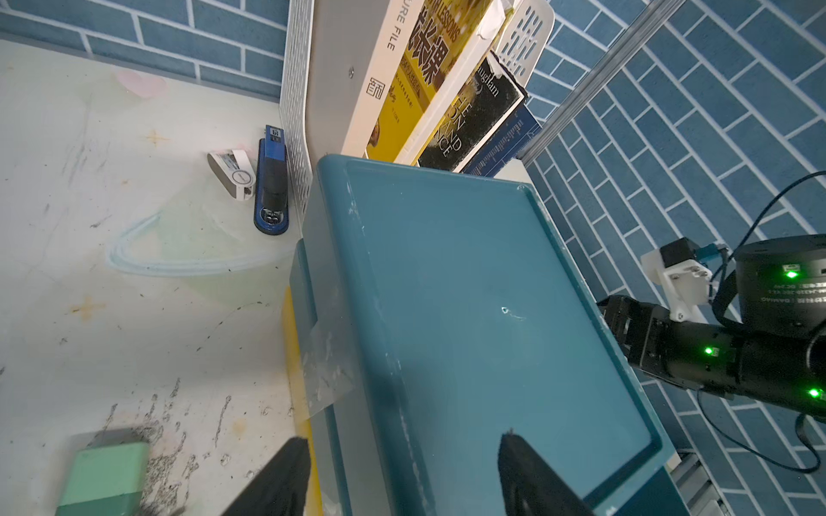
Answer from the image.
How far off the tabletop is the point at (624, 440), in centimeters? 23.0
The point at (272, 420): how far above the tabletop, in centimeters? 0.0
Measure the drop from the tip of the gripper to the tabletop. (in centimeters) 25.0
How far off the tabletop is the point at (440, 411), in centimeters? 23.1
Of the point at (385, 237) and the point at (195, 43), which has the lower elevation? point at (195, 43)
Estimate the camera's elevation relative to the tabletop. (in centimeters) 34.7
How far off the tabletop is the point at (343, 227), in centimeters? 23.0
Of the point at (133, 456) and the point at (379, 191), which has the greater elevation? point at (379, 191)
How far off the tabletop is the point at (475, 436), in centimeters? 23.2
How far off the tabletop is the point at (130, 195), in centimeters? 0.0
